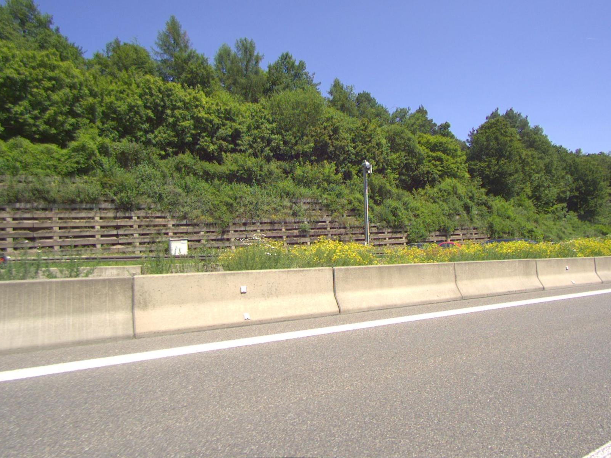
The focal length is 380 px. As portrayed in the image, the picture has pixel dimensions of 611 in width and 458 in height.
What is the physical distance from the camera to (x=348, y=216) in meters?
37.0

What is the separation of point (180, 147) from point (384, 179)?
71.3 ft

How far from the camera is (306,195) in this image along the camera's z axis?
3500 cm

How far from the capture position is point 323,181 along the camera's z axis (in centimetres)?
3608

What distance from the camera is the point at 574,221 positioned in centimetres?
6552

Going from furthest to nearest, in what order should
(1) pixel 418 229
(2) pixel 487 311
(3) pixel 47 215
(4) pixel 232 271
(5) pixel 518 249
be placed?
(1) pixel 418 229
(3) pixel 47 215
(5) pixel 518 249
(2) pixel 487 311
(4) pixel 232 271

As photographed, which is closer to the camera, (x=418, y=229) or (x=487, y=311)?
(x=487, y=311)

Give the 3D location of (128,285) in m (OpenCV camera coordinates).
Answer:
(-2.50, 0.76, 5.19)

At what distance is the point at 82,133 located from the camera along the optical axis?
84.0ft

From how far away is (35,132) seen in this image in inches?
1099

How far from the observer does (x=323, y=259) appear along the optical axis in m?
7.87

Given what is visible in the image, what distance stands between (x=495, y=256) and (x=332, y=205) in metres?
25.4

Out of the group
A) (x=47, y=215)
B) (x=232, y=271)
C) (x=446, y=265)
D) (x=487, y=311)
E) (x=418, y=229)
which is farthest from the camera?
(x=418, y=229)

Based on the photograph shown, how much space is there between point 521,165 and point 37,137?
66.6 metres

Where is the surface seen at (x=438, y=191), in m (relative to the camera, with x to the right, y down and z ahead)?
(16.01, -4.35, 45.82)

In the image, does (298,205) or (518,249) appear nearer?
(518,249)

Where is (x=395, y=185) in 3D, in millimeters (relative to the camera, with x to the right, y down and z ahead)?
(11913, -5625, 50695)

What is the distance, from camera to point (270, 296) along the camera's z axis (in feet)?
20.8

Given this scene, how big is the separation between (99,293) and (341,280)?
4103 millimetres

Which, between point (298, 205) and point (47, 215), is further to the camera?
point (298, 205)

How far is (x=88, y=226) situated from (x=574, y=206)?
273 feet

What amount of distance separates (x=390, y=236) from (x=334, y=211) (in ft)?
24.5

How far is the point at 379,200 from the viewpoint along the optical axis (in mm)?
40755
